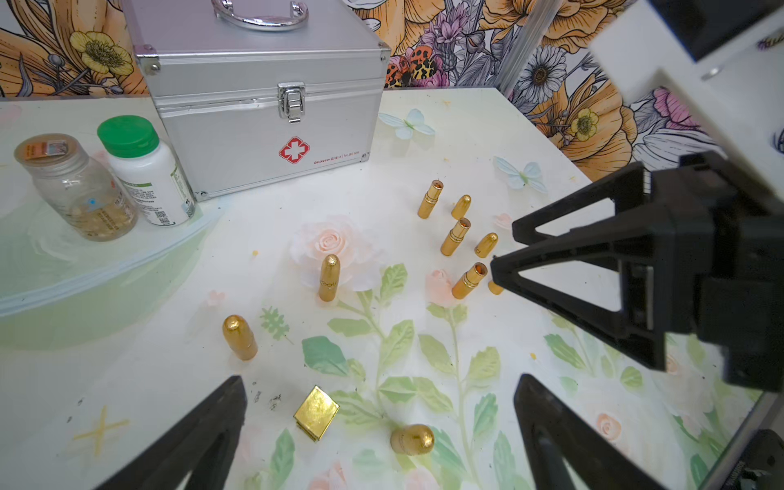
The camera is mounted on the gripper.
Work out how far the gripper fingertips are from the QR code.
328 millimeters
